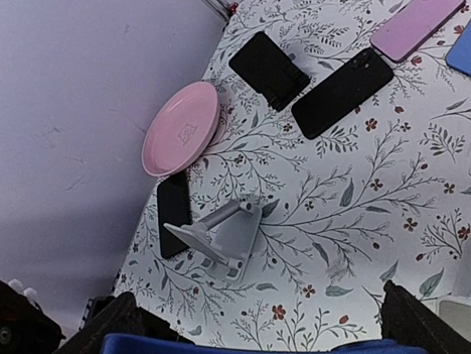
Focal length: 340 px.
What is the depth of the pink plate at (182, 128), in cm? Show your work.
True size: about 19.6 cm
Opposite edges: (149, 173), (213, 87)
Apparent size = sqrt((213 - 149)^2 + (173 - 87)^2) = 107 px
Depth = focal length * true size / apparent size = 340 * 19.6 / 107 = 62.3 cm
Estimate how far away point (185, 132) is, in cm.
63.2
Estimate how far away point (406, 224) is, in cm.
32.3
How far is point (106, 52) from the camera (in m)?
0.618
